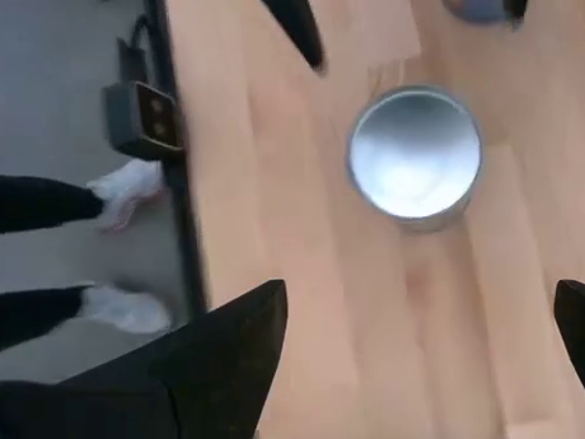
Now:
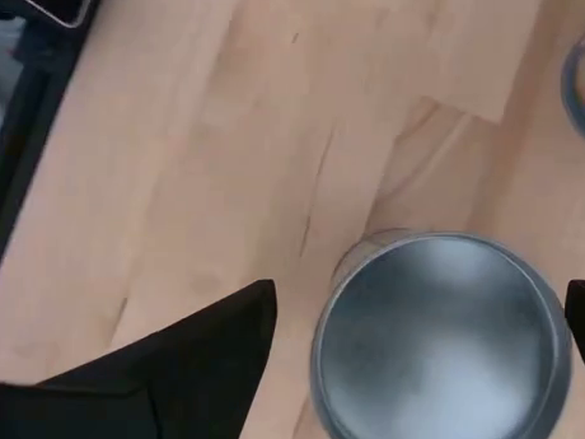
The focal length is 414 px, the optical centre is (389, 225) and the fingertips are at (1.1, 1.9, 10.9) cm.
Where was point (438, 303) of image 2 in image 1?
[408, 126]
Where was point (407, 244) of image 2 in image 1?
[382, 106]
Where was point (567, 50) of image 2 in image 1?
out of view
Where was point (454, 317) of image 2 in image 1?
[419, 127]
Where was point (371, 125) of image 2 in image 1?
[351, 100]
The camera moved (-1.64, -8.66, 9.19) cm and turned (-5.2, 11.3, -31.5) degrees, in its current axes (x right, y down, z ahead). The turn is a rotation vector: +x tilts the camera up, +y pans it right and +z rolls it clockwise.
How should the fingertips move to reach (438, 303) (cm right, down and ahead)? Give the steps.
Match in image 1: (408, 126)
Lens distortion: small
Corrected for the turn = (408, 126) rotated by (5.2, -11.3, 31.5) degrees = (390, 91)
Shift in y = 91 - 303 = -212 px
Pixels from centre = 91 - 225 = -134 px
Depth = (focal length · move down - pixels from centre · move ahead) / shift = (414 · (-8.66) - (-134) · 9.19) / (-212) = (-3585.24 - (-1231.46)) / (-212) = -2353.78 / (-212) = 11.1 cm
Right of the camera = (x - centre x) · depth / focal length = (438 - 389) · 11.1 / 414 = 1.3 cm
Down from the camera = (y - centre y) · depth / focal length = (303 - 225) · 11.1 / 414 = 2.1 cm
Offset = (right, down, depth) - fingertips = (1.3, 2.1, 11.1) - (1.1, 1.9, 10.9) = (0.2, 0.2, 0.2) cm
If I closed now, would that point be between the fingertips? yes
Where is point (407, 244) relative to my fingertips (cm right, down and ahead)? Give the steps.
Match in image 1: (382, 106)
Lens distortion: small
Corrected for the turn = (382, 106) rotated by (5.2, -11.3, 31.5) degrees = (379, 57)
Shift in y = 57 - 244 = -187 px
Pixels from centre = 57 - 225 = -168 px
Depth = (focal length · move down - pixels from centre · move ahead) / shift = (414 · (-8.66) - (-168) · 9.19) / (-187) = (-3585.24 - (-1543.92)) / (-187) = -2041.32 / (-187) = 10.9 cm
Right of the camera = (x - centre x) · depth / focal length = (407 - 389) · 10.9 / 414 = 0.5 cm
Down from the camera = (y - centre y) · depth / focal length = (244 - 225) · 10.9 / 414 = 0.5 cm
Offset = (right, down, depth) - fingertips = (0.5, 0.5, 10.9) - (1.1, 1.9, 10.9) = (-0.6, -1.4, 0.0) cm
If I closed now, would that point be between the fingertips? maybe
